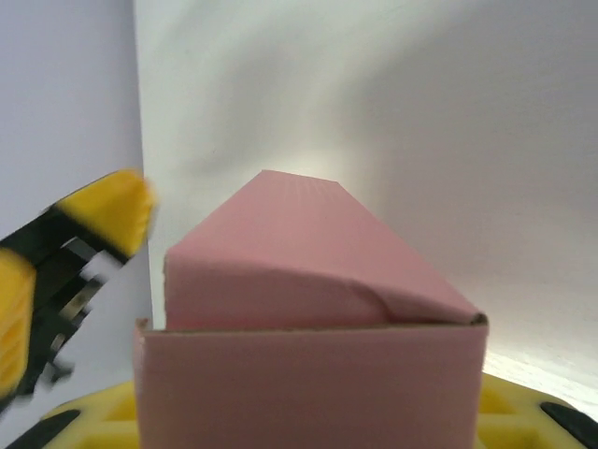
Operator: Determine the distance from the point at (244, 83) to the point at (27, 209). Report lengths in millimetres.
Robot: 436 millimetres.
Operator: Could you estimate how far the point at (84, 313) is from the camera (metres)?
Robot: 0.230 metres.
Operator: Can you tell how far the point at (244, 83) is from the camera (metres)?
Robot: 0.332 metres.
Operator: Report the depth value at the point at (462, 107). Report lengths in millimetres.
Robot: 169 millimetres.
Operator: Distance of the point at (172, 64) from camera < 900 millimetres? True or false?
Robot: True.
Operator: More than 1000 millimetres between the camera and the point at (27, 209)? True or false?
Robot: False.
